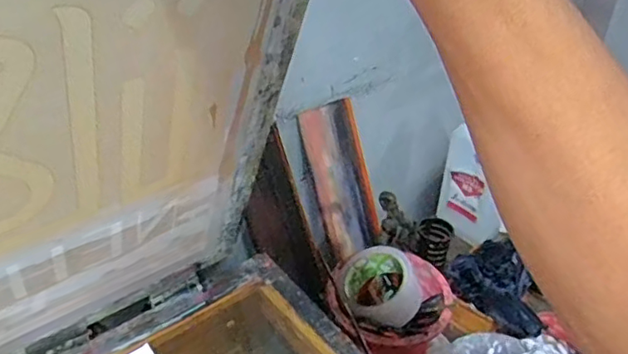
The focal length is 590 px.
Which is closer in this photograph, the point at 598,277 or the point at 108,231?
the point at 598,277

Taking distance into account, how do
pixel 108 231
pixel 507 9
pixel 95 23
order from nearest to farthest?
pixel 507 9
pixel 95 23
pixel 108 231

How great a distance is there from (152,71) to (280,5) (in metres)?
0.097

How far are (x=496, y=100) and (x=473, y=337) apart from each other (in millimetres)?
607

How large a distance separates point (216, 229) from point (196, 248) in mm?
31

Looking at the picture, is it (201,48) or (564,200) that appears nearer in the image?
(564,200)

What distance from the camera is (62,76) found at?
0.331m

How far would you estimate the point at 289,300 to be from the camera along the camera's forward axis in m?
0.678

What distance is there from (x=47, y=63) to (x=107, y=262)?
0.260 metres

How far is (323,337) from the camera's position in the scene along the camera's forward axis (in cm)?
64.1

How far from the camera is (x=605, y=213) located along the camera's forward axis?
20.6 centimetres

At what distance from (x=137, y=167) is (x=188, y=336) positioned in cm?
37.3

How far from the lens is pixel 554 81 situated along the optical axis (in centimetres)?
19.8

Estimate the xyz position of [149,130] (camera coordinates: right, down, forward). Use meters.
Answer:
(-0.118, -0.034, 0.421)

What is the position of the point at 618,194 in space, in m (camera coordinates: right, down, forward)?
(0.106, 0.006, 0.204)

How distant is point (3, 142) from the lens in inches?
13.43

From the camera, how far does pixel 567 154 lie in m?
0.204

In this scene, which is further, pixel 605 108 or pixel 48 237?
pixel 48 237

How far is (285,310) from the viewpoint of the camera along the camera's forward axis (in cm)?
67.2

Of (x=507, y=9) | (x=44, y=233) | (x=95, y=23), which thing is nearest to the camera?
(x=507, y=9)

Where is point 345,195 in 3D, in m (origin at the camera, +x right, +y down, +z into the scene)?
(0.047, 0.028, 0.868)

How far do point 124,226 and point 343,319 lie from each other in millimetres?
305

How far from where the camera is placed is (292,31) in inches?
16.84
